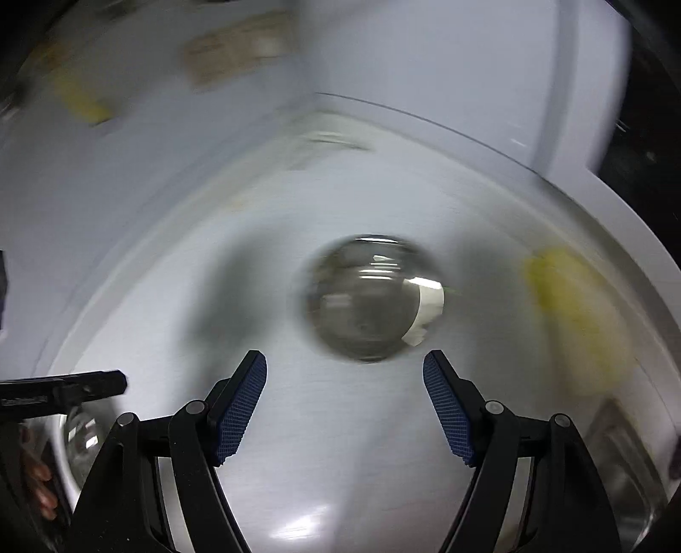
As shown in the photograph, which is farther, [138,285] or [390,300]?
[138,285]

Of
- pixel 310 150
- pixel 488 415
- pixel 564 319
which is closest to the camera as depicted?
pixel 488 415

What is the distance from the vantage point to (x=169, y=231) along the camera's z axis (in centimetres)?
37.4

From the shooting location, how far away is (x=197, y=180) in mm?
371

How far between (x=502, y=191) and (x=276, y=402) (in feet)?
1.19

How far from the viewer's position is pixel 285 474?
0.665 ft

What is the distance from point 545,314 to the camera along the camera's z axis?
214 mm

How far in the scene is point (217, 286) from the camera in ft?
1.06

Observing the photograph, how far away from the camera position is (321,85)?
392 mm

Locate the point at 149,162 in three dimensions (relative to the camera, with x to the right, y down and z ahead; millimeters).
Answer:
(-298, -194, 290)

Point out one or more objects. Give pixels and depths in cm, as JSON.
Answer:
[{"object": "steel bowl", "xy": [370, 298], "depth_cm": 26.7}]

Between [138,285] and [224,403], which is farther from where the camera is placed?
[138,285]

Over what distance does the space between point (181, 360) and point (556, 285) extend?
1.460 ft

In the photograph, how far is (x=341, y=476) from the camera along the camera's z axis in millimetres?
196

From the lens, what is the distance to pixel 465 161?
29.5 centimetres

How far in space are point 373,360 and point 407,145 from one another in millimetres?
320

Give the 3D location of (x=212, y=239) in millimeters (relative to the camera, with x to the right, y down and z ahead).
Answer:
(-203, -75, 372)

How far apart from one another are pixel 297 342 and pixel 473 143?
321 millimetres
